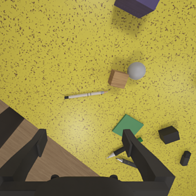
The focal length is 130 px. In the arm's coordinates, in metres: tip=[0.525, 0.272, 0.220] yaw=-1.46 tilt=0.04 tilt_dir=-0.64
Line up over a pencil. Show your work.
Pencil: pixel (85, 94)
Going straight down, the gripper lands at: (83, 85)
Error right in the picture ≈ 0.005 m
Error up in the picture ≈ -0.024 m
Picture right, in the arm's axes = (cos(yaw), sin(yaw)) = (cos(-1.46), sin(-1.46)) = (0.111, -0.994)
Picture up, in the arm's axes = (-sin(yaw), cos(yaw)) = (0.994, 0.111)
Move = error right × picture right + error up × picture up = 0.005 × (0.111, -0.994) + (-0.024) × (0.994, 0.111) = (-0.023, -0.008) m
New position = tip + move = (0.525, 0.272) + (-0.023, -0.008) = (0.502, 0.264) m
Length of the move = √((-0.023)² + (-0.008)²) = 0.024 m
Lined up to begin with (within 0.02 m)? 0.024 ≥ 0.02, so no
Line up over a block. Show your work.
Block: pixel (118, 78)
Going straight down, the gripper lands at: (83, 85)
Error right in the picture ≈ 0.078 m
Error up in the picture ≈ 0.024 m
Picture right, in the arm's axes = (cos(yaw), sin(yaw)) = (cos(-1.46), sin(-1.46)) = (0.111, -0.994)
Picture up, in the arm's axes = (-sin(yaw), cos(yaw)) = (0.994, 0.111)
Move = error right × picture right + error up × picture up = 0.078 × (0.111, -0.994) + 0.024 × (0.994, 0.111) = (0.033, -0.075) m
New position = tip + move = (0.525, 0.272) + (0.033, -0.075) = (0.558, 0.197) m
Length of the move = √(0.033² + (-0.075)²) = 0.082 m
Lined up to begin with (within 0.02 m)? 0.082 ≥ 0.02, so no
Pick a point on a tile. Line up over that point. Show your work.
Tile: pixel (127, 124)
Going straight down, the gripper lands at: (83, 85)
Error right in the picture ≈ 0.127 m
Error up in the picture ≈ -0.113 m
Picture right, in the arm's axes = (cos(yaw), sin(yaw)) = (cos(-1.46), sin(-1.46)) = (0.111, -0.994)
Picture up, in the arm's axes = (-sin(yaw), cos(yaw)) = (0.994, 0.111)
Move = error right × picture right + error up × picture up = 0.127 × (0.111, -0.994) + (-0.113) × (0.994, 0.111) = (-0.098, -0.139) m
New position = tip + move = (0.525, 0.272) + (-0.098, -0.139) = (0.427, 0.133) m
Length of the move = √((-0.098)² + (-0.139)²) = 0.170 m
Lined up to begin with (within 0.02 m)? 0.170 ≥ 0.02, so no
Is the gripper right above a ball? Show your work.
Ball: pixel (136, 70)
Going straight down, the gripper lands at: (83, 85)
Error right in the picture ≈ 0.113 m
Error up in the picture ≈ 0.042 m
Picture right, in the arm's axes = (cos(yaw), sin(yaw)) = (cos(-1.46), sin(-1.46)) = (0.111, -0.994)
Picture up, in the arm's axes = (-sin(yaw), cos(yaw)) = (0.994, 0.111)
Move = error right × picture right + error up × picture up = 0.113 × (0.111, -0.994) + 0.042 × (0.994, 0.111) = (0.054, -0.108) m
New position = tip + move = (0.525, 0.272) + (0.054, -0.108) = (0.579, 0.164) m
Length of the move = √(0.054² + (-0.108)²) = 0.121 m
Lined up (within 0.02 m)? 0.121 ≥ 0.02, so no
